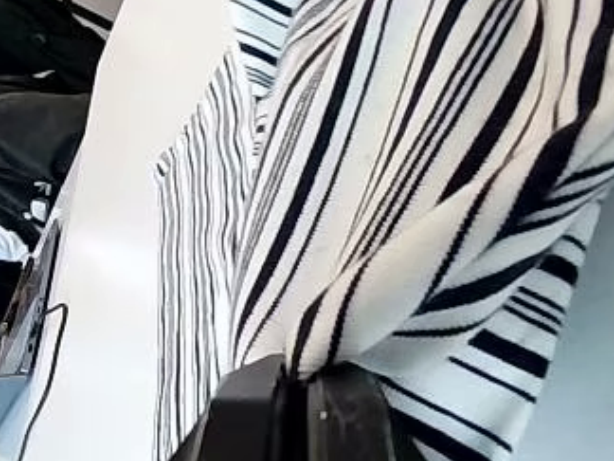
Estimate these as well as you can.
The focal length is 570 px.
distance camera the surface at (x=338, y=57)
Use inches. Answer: 7.2 inches
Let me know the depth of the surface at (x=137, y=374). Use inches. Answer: 13.4 inches
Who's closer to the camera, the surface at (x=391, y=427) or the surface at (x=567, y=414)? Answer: the surface at (x=391, y=427)
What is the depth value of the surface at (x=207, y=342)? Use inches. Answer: 9.9 inches
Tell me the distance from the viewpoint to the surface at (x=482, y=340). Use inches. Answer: 3.6 inches
